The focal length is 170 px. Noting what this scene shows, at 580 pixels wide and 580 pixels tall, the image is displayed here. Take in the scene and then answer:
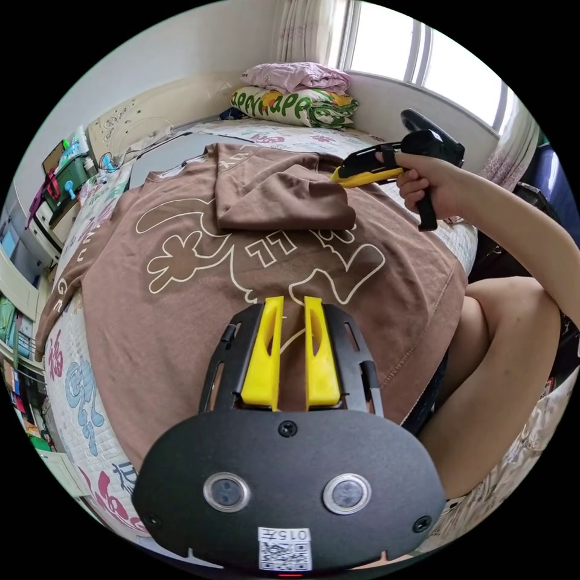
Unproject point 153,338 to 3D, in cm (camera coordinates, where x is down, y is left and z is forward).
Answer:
(6.1, 20.3, 19.4)

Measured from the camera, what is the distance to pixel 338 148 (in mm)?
647

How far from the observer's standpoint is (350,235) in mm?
299

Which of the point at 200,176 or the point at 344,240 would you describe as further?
the point at 200,176

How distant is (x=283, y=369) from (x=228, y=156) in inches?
24.63

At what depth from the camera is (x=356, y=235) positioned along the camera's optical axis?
0.989ft

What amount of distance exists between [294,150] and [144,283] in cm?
72.8

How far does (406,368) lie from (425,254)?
25.6 centimetres

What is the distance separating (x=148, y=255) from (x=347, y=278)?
0.37m

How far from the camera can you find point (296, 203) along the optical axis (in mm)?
289

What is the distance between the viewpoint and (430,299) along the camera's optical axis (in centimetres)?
24.9

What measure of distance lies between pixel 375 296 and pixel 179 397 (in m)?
0.31

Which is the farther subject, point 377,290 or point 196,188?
point 196,188

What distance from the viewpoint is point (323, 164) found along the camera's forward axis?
40.8cm

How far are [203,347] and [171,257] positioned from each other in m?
0.18

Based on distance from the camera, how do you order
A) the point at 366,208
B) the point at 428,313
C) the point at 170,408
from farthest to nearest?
the point at 366,208
the point at 428,313
the point at 170,408

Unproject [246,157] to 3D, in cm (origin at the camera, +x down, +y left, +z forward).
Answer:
(-43.6, 14.7, 41.9)

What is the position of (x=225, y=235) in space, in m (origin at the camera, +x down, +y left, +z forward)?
(-0.108, 0.122, 0.280)

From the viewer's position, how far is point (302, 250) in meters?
0.27

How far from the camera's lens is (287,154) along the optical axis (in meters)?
0.42

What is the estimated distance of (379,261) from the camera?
27.7 cm

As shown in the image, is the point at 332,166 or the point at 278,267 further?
the point at 332,166

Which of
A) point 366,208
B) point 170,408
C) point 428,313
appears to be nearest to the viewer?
point 170,408
